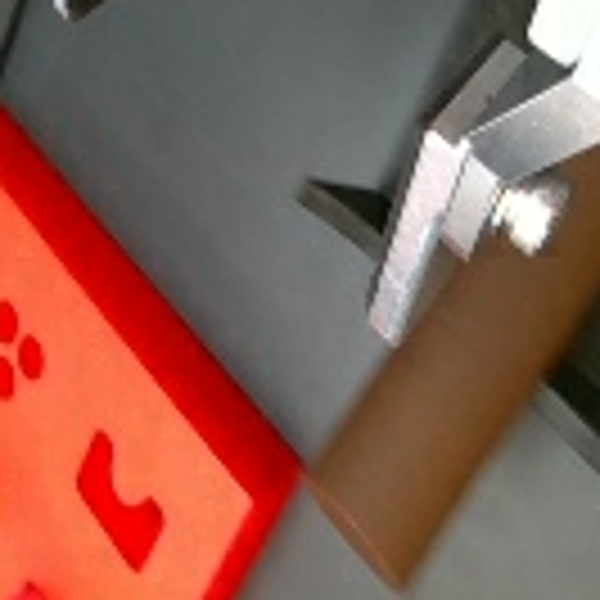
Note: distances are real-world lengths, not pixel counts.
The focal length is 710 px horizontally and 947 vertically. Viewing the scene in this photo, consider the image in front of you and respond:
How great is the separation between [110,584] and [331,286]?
133 millimetres

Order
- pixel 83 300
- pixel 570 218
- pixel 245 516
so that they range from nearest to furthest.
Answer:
pixel 570 218 < pixel 245 516 < pixel 83 300

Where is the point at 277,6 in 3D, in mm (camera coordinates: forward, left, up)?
(305, 10, 95)

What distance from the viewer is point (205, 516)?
273mm

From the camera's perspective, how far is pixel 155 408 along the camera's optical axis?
11.02 inches

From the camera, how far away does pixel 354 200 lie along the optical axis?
0.241m

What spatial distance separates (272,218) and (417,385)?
0.437 ft

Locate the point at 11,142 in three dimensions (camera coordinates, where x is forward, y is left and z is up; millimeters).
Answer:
(350, 151, 62)

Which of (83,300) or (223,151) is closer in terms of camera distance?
(83,300)

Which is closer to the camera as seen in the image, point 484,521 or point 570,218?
point 570,218

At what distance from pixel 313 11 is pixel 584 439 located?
166 mm

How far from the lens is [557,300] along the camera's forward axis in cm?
20.1

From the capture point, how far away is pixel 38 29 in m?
0.362

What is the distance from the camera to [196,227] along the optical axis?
326 mm

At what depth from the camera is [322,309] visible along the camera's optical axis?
303 mm

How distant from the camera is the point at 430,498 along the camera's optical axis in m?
0.185

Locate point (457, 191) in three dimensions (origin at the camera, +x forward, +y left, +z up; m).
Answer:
(0.113, -0.024, 0.013)

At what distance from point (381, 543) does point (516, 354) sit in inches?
2.05

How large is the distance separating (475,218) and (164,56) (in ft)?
0.813

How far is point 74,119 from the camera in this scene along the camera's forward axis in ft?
1.160

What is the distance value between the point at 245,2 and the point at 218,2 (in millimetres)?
14

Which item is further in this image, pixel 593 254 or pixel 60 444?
pixel 60 444

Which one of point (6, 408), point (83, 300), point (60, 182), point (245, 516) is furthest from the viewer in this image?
point (60, 182)
